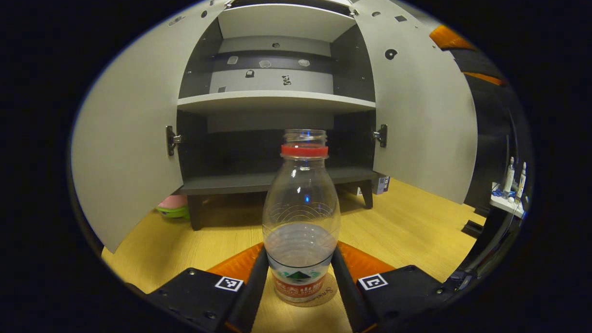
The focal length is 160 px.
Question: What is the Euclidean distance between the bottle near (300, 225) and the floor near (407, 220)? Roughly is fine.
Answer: approx. 40 cm

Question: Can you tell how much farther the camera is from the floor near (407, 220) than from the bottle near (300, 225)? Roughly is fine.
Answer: approx. 23 cm

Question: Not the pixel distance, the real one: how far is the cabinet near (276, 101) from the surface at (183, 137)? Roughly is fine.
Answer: approx. 22 cm

